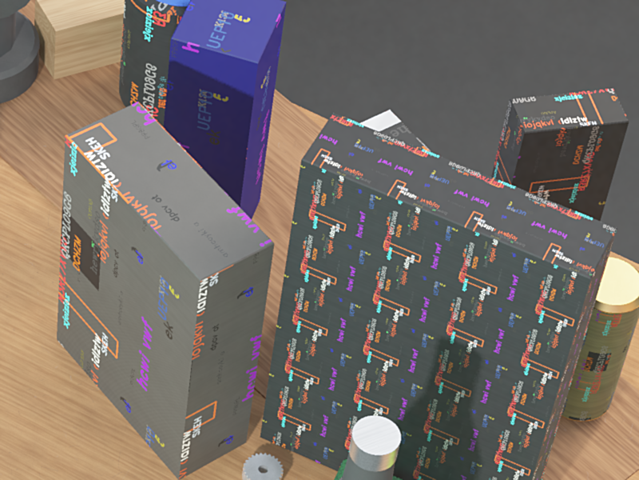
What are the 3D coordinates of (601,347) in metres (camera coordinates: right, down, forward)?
(0.203, 0.077, 1.717)

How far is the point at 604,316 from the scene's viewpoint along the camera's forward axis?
1692mm

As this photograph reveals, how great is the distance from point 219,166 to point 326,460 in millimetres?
236

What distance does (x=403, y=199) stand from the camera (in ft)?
4.960

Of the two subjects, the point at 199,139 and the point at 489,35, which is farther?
the point at 489,35

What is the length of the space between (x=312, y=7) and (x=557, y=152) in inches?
60.50

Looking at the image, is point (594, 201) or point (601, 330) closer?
point (601, 330)

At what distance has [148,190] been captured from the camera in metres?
1.598

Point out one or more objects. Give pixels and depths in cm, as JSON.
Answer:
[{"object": "gear", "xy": [261, 466], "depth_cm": 172.0}]

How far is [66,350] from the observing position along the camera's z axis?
1779 mm

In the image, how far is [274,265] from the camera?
6.094 feet

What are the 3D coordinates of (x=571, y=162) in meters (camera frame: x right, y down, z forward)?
(0.188, -0.057, 1.777)

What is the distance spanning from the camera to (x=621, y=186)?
3.104 metres

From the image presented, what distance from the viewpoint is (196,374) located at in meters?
1.628

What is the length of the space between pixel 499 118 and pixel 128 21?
1340mm

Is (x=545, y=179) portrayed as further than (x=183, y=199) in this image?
Yes

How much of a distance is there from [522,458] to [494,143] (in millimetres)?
1529

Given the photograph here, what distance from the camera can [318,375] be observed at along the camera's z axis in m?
1.666
